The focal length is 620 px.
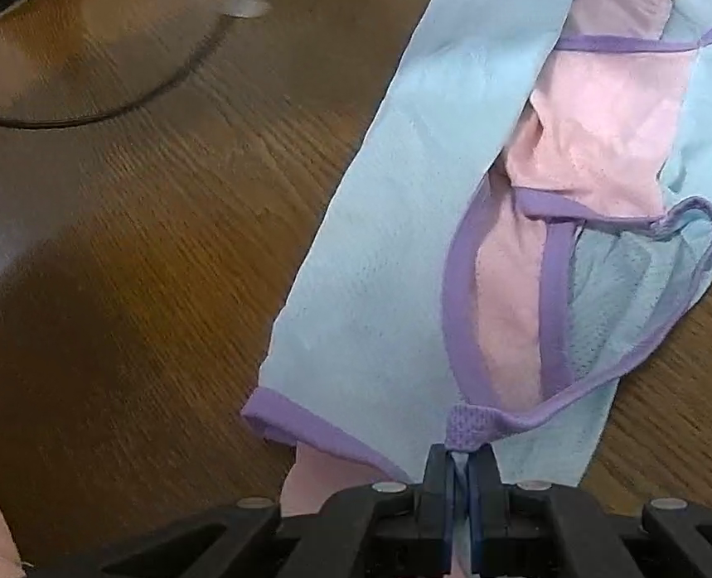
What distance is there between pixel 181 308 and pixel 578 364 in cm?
16.8

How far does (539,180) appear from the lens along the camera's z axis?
0.864 ft

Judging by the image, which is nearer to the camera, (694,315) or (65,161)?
(694,315)

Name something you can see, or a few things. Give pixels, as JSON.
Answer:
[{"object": "black cable", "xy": [62, 125]}]

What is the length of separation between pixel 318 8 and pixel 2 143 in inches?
9.34

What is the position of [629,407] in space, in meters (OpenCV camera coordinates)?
(0.100, 0.044, 0.211)

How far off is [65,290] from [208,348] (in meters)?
0.092

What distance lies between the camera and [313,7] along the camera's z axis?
0.400 meters

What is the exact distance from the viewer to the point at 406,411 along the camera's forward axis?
0.221m

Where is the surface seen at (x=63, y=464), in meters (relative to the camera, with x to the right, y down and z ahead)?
(-0.124, 0.070, 0.231)

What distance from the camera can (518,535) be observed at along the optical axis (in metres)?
0.088

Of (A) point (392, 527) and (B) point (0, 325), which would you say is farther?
(B) point (0, 325)

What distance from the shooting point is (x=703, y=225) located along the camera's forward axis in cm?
24.3

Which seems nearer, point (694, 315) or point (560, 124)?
point (694, 315)

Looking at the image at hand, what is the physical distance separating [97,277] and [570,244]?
0.219 metres

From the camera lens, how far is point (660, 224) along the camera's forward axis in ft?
0.805

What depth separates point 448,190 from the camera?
0.879 ft

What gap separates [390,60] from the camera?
35.0 centimetres
